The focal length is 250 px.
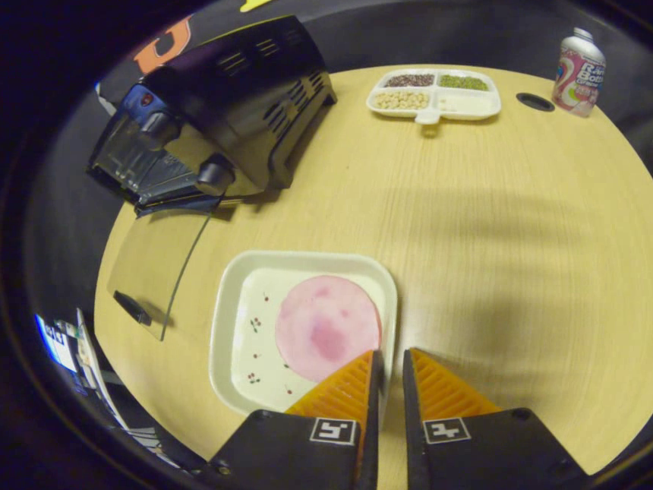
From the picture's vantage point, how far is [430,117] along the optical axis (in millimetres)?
189

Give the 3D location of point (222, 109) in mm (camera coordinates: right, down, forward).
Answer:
(-88, -115, 143)

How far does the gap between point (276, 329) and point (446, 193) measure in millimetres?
175

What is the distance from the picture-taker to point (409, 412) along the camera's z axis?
6.9 centimetres

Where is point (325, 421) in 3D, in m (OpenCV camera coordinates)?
(-0.006, 0.068, 0.063)

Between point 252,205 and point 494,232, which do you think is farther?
point 252,205

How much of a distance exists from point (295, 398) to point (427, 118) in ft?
0.96

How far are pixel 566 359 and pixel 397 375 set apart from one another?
4.70 inches

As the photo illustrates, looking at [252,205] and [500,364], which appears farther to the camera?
[252,205]

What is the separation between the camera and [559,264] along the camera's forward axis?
0.11 m

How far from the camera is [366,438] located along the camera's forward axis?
0.183ft

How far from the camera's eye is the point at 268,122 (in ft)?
0.61

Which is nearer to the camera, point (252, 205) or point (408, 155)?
point (408, 155)

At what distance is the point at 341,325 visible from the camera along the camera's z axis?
0.15 m

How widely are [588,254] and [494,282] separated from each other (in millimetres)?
89

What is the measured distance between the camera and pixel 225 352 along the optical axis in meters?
0.17

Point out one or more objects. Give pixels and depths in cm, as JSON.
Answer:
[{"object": "white square plate", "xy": [242, 337], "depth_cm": 18.0}]

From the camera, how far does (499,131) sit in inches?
6.91
